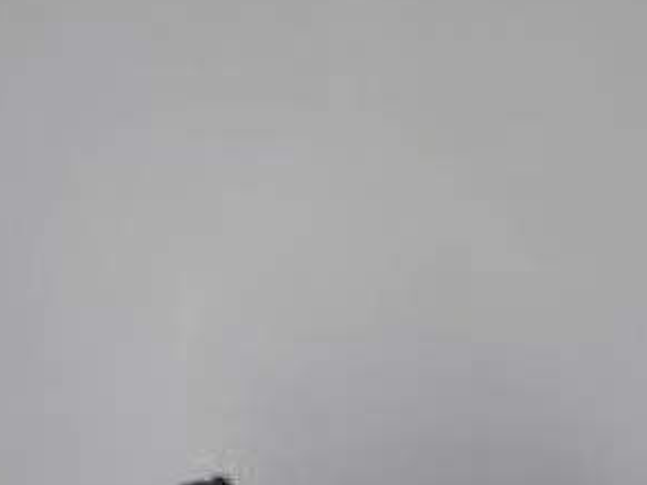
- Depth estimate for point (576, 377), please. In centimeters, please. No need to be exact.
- 32 cm
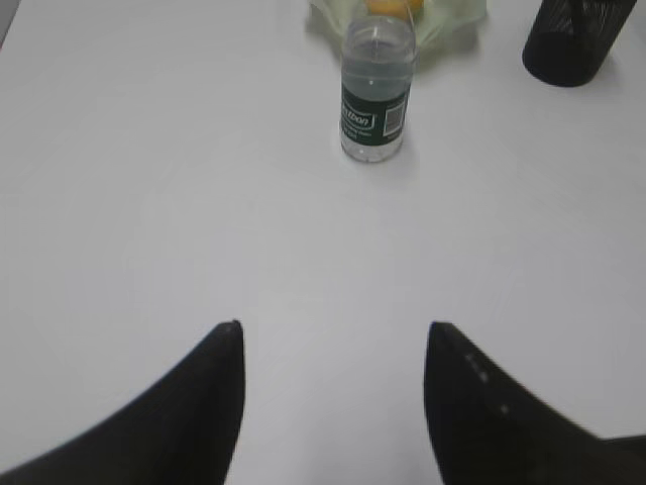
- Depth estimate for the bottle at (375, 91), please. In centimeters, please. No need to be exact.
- 39 cm
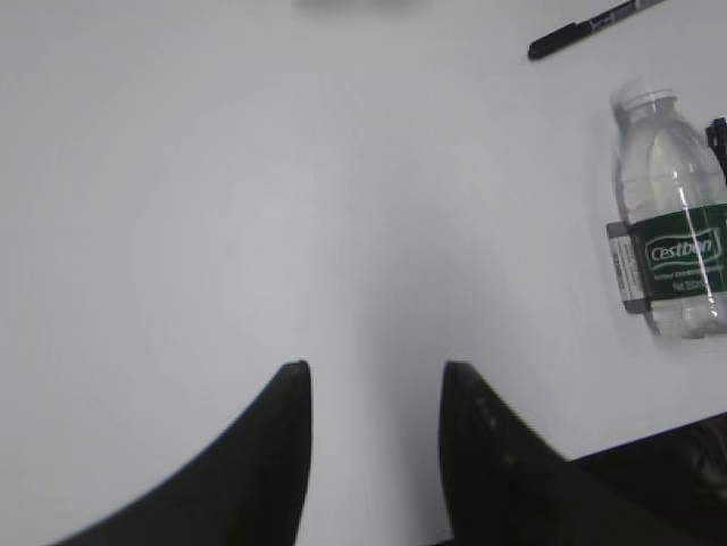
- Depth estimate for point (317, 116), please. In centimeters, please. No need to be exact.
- 41 cm
